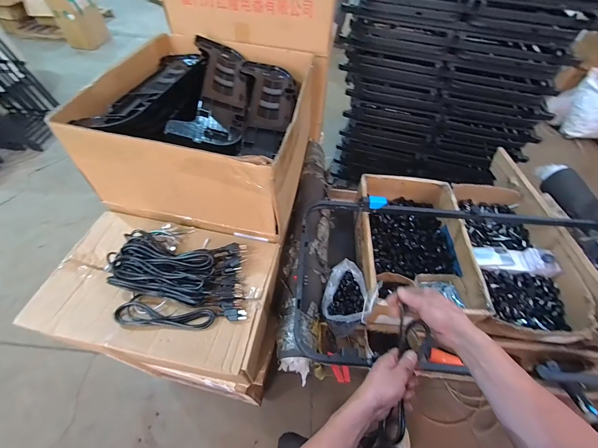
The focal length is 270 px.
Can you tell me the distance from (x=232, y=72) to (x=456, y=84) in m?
1.216

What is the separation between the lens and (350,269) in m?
0.841

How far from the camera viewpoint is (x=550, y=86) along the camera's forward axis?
1.308 metres

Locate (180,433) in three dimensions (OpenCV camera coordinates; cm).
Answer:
(-54.7, 97.0, 125.3)

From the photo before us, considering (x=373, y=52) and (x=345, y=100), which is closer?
(x=373, y=52)

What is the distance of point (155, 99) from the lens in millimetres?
695

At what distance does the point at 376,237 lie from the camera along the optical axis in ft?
3.439

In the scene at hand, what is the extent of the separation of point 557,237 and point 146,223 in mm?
1388

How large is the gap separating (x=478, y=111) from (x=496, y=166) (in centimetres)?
46.3

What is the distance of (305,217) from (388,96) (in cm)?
110.6

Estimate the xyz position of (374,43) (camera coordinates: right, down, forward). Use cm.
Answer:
(40.0, -95.3, 143.1)

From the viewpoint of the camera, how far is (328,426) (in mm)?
451

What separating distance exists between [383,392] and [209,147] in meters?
0.624

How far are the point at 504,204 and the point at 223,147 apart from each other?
1182 millimetres

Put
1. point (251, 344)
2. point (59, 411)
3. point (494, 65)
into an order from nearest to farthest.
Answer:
1. point (251, 344)
2. point (59, 411)
3. point (494, 65)

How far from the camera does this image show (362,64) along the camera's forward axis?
1498mm

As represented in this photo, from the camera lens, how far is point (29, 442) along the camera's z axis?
46.05 inches

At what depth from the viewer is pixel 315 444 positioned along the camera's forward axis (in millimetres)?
437

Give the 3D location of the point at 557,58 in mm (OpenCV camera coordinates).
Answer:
(1278, -817, 1340)

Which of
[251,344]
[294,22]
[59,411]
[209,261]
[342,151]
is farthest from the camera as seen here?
[342,151]

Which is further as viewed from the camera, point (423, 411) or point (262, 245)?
point (423, 411)

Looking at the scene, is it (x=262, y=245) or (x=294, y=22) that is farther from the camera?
(x=294, y=22)

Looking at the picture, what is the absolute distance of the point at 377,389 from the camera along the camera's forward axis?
18.78 inches
